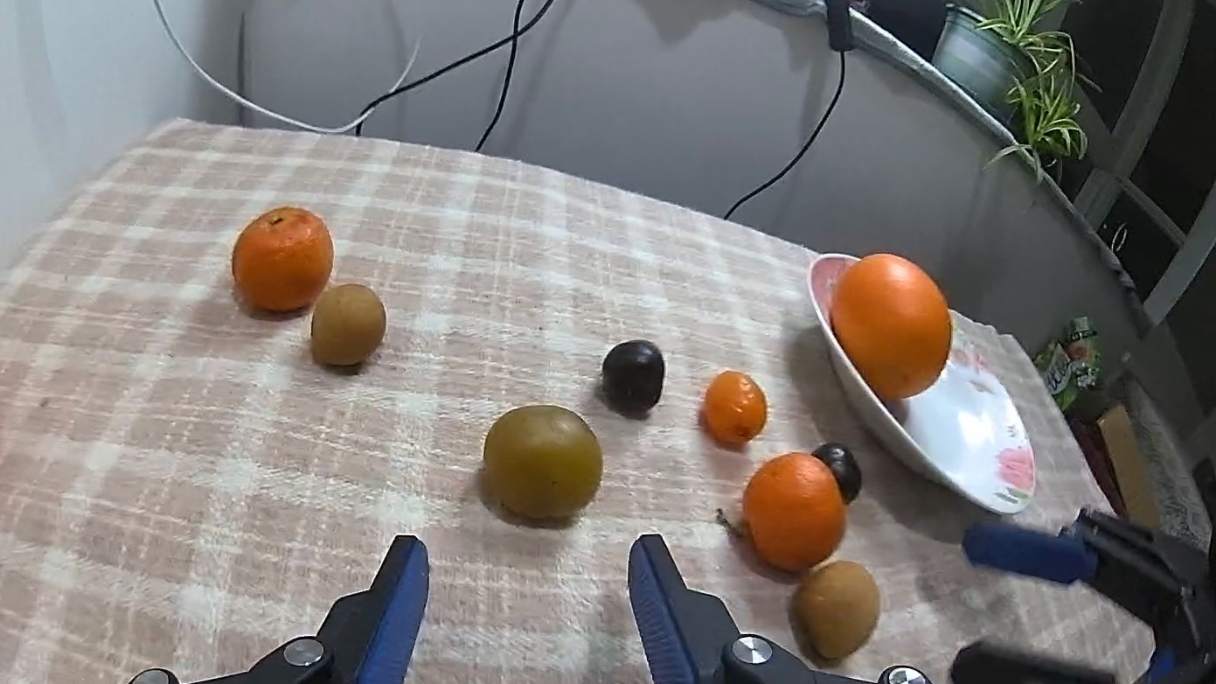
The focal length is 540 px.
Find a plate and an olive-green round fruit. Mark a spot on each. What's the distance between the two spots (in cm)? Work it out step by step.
Plate: at (962, 435), depth ≈ 23.9 cm
Olive-green round fruit: at (539, 450), depth ≈ 14.2 cm
Gap across the image ≈ 24.9 cm
Depth gap = 23.9 − 14.2 = 9.7 cm
Total distance = √(gap across the image² + depth gap²) = √(24.9² + 9.7²) = 26.7 cm
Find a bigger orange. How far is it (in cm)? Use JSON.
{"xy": [889, 312], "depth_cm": 20.2}
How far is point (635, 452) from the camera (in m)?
0.182
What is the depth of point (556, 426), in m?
0.146
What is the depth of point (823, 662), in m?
0.140
